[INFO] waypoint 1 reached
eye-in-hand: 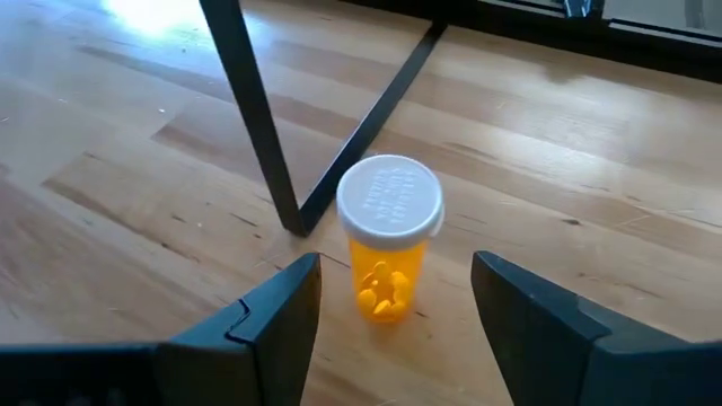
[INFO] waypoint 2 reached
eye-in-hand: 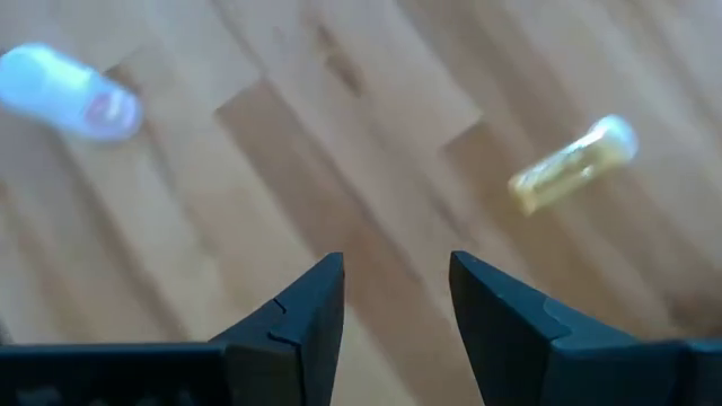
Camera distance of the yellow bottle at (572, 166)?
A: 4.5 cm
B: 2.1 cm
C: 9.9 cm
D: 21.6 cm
D
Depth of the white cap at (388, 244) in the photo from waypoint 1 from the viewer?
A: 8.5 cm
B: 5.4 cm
A
